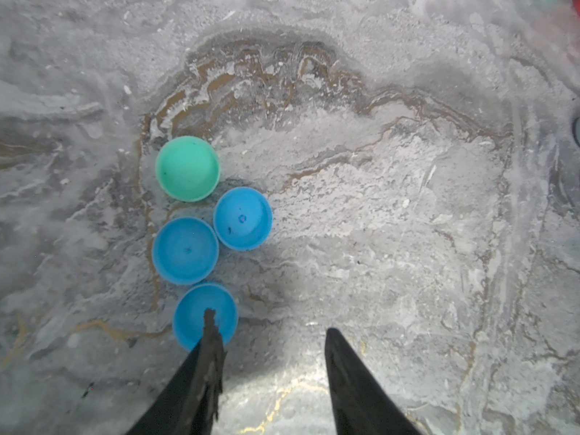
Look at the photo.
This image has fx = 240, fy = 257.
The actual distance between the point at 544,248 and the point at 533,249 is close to 1.0 cm.
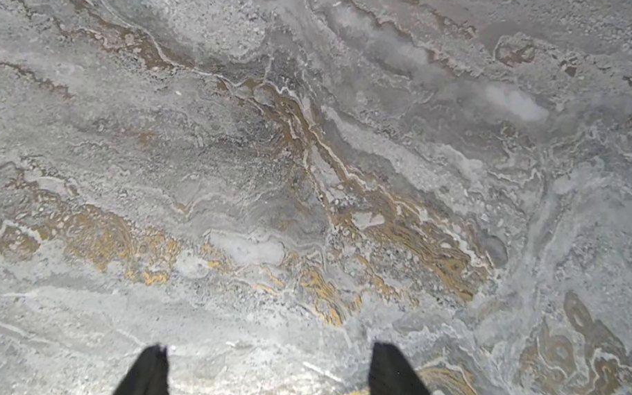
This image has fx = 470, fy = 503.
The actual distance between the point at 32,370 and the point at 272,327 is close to 12.1 cm.
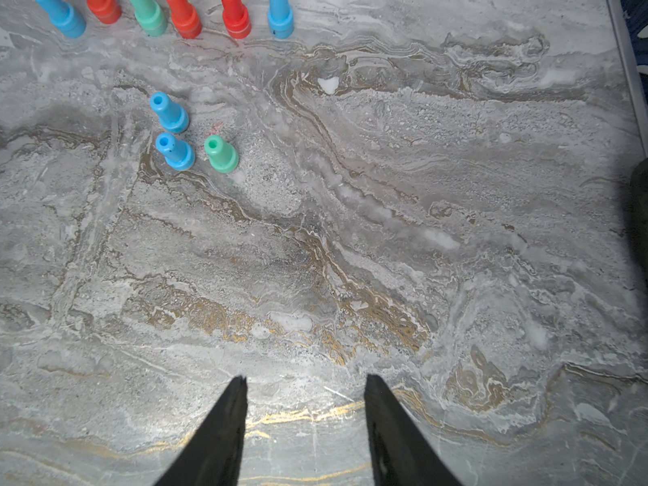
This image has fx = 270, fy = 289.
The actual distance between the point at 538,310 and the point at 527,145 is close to 14.5 cm.
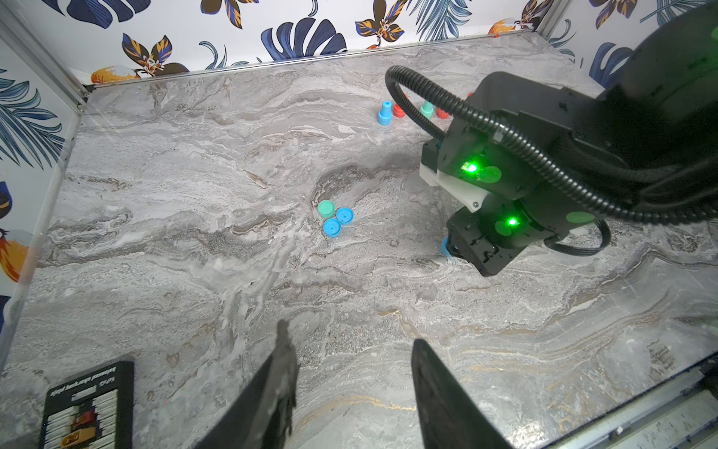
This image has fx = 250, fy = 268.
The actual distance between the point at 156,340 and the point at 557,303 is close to 50.8 cm.
